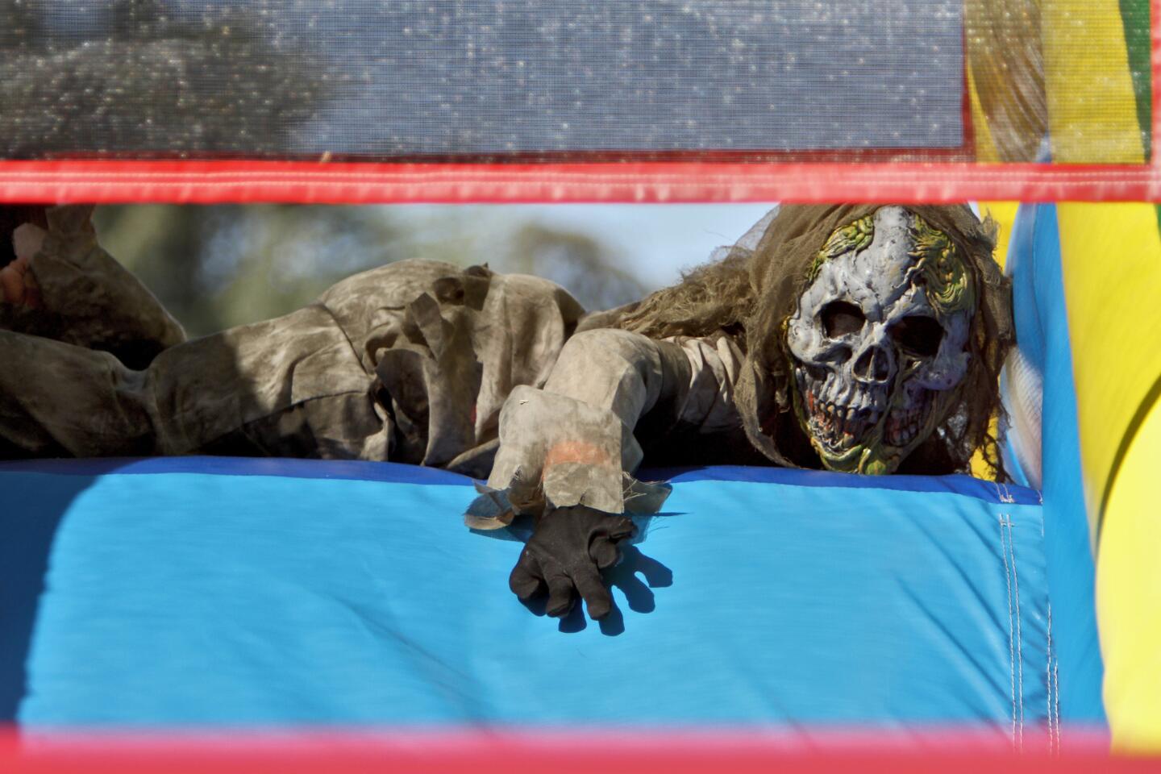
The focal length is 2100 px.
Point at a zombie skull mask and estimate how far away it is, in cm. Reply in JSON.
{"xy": [879, 339], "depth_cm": 217.4}
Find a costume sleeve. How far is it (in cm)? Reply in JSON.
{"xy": [603, 422], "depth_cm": 206.5}
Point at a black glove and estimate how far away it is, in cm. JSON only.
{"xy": [570, 559], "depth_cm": 190.4}
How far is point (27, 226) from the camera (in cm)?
230.9
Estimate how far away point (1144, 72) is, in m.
1.645
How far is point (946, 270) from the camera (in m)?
2.209
